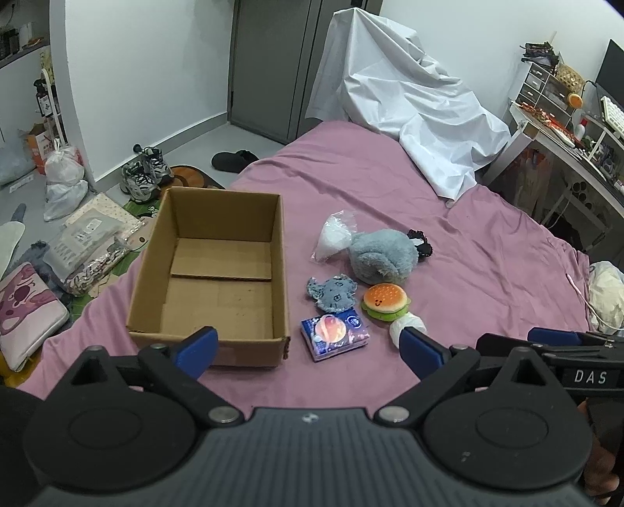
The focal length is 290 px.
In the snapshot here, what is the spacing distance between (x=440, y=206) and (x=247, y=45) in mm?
1343

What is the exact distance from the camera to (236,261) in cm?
38.7

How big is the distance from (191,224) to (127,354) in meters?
0.195

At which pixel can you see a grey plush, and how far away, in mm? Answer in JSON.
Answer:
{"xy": [383, 256], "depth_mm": 357}

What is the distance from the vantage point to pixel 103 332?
286 mm

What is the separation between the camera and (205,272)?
368mm

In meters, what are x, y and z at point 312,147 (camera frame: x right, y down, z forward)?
(0.008, -0.251, 0.614)

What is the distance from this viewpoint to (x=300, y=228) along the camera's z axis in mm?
457

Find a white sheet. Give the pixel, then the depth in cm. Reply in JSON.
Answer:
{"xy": [409, 101], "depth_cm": 76.4}

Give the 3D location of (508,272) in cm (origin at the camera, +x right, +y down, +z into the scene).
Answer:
(37.3, 2.3, 44.9)

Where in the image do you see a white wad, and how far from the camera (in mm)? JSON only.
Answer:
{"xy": [411, 319], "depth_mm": 337}

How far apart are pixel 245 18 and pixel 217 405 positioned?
1.662m

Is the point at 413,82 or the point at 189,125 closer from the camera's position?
the point at 413,82

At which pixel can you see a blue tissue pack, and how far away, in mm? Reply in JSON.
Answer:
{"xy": [335, 332], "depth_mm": 332}

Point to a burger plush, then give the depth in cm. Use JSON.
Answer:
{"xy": [385, 301], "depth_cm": 34.8}

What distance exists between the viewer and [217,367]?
0.301 metres

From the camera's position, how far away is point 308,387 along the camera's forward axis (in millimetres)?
306

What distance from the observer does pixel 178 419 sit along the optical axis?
2.12 inches

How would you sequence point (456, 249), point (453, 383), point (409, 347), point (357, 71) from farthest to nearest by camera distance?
point (357, 71), point (456, 249), point (409, 347), point (453, 383)

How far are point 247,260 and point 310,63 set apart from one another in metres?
1.175

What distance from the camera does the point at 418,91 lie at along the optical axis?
30.02 inches

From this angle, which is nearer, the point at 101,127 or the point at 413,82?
the point at 413,82
